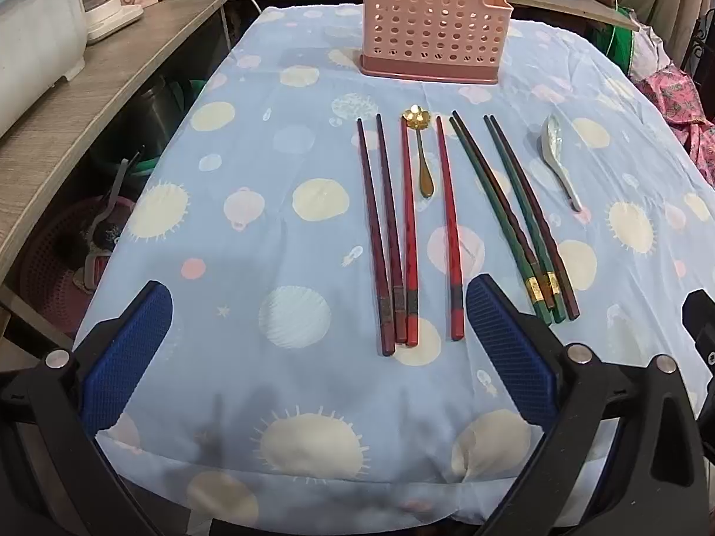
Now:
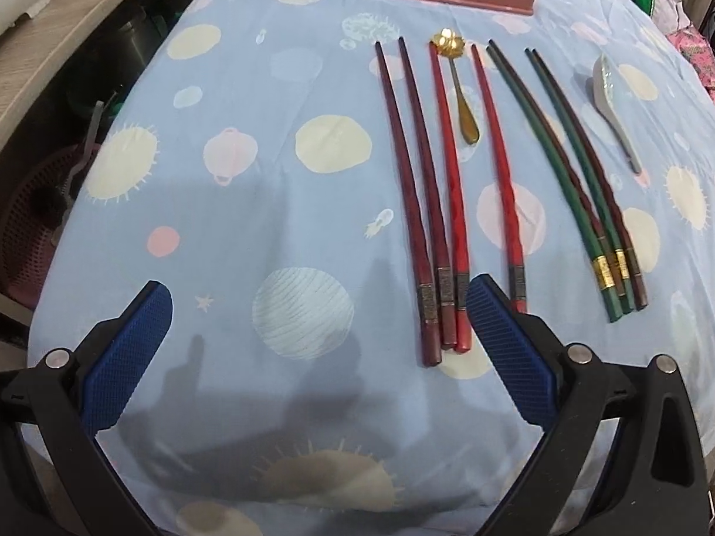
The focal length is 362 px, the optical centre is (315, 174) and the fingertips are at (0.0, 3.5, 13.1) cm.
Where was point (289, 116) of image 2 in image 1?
[288, 180]
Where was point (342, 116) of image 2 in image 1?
[328, 180]
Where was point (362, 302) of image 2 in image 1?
[338, 310]
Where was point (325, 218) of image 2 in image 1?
[312, 252]
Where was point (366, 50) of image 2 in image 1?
[349, 126]
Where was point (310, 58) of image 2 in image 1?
[305, 134]
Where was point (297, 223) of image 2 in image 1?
[292, 256]
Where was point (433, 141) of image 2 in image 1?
[396, 196]
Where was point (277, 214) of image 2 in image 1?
[278, 250]
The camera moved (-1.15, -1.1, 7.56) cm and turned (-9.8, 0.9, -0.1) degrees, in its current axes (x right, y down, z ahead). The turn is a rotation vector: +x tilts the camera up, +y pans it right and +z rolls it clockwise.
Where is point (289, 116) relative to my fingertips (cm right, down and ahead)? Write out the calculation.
Match in image 1: (288, 180)
Lens distortion: small
With the camera's turn undone = (288, 180) rotated by (9.8, -0.9, 0.1) degrees = (282, 118)
Disparity in x = 282 - 289 = -7 px, too small to triangulate
Depth ≈ 23.5 cm
Right of the camera = (x - centre x) · depth / focal length = (289 - 315) · 23.5 / 362 = -1.7 cm
Down from the camera = (y - centre y) · depth / focal length = (116 - 174) · 23.5 / 362 = -3.8 cm
Offset = (right, down, depth) - fingertips = (-1.7, -3.8, 23.5) - (0.0, 3.5, 13.1) = (-1.7, -7.3, 10.4) cm
Between the fingers? no
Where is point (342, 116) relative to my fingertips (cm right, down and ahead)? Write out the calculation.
Match in image 1: (328, 180)
Lens distortion: small
With the camera's turn undone = (328, 180) rotated by (9.8, -0.9, 0.1) degrees = (322, 118)
Disparity in x = 322 - 342 = -20 px
Pixels from centre = 322 - 315 = 7 px
Depth = (focal length · move right - pixels from centre · move ahead) / disparity = (362 · (-1.15) - 7 · 7.56) / (-20) = (-416.3 - 52.92) / (-20) = -469.22 / (-20) = 23.5 cm
Right of the camera = (x - centre x) · depth / focal length = (342 - 315) · 23.5 / 362 = 1.8 cm
Down from the camera = (y - centre y) · depth / focal length = (116 - 174) · 23.5 / 362 = -3.8 cm
Offset = (right, down, depth) - fingertips = (1.8, -3.8, 23.5) - (0.0, 3.5, 13.1) = (1.8, -7.3, 10.4) cm
Between the fingers? no
